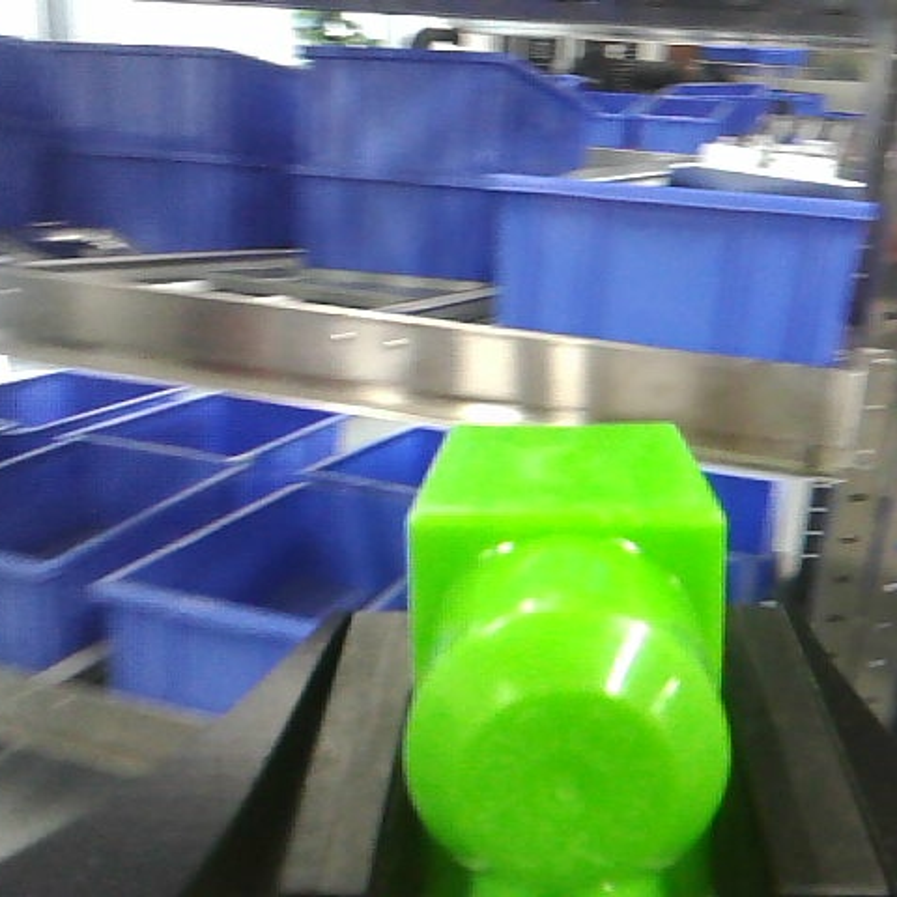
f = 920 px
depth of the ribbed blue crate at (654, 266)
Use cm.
Maybe 87.4cm.

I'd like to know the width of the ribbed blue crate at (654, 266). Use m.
Best guess: 0.150m.

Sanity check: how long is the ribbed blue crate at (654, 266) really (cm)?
It measures roughly 33.0cm.

